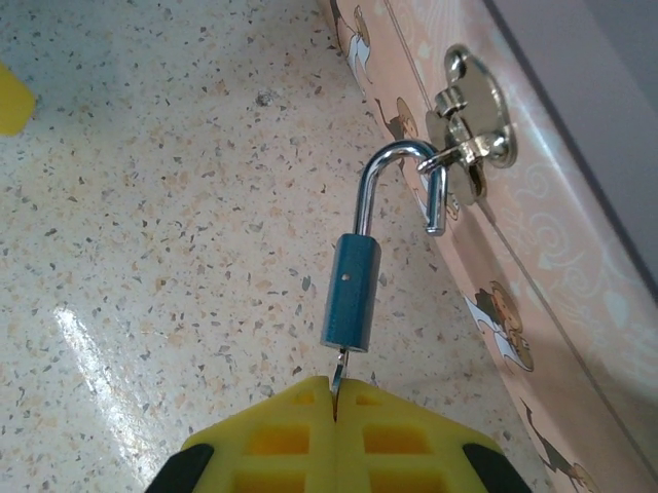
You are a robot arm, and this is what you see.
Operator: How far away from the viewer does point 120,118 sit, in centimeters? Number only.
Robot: 15.4
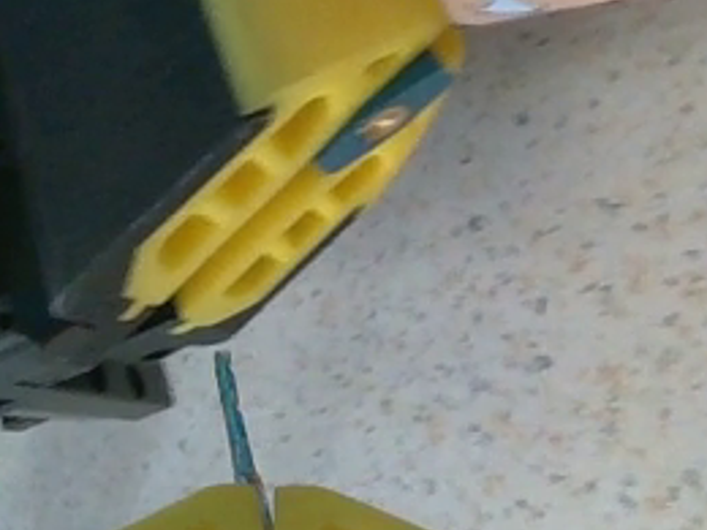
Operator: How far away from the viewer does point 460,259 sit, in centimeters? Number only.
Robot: 25.2
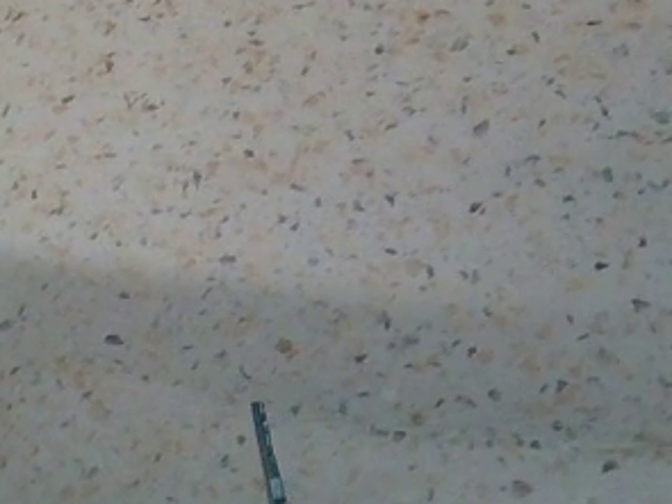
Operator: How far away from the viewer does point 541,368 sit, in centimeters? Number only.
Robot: 16.9
